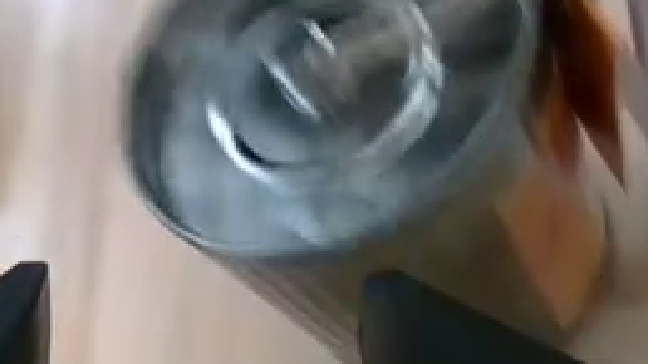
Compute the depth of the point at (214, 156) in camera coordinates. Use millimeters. About 128 mm
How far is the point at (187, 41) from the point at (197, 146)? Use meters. About 0.020 m
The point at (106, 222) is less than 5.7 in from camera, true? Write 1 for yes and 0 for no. 0
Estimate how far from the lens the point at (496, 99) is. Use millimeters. About 115 mm
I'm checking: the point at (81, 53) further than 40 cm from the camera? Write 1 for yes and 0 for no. 0
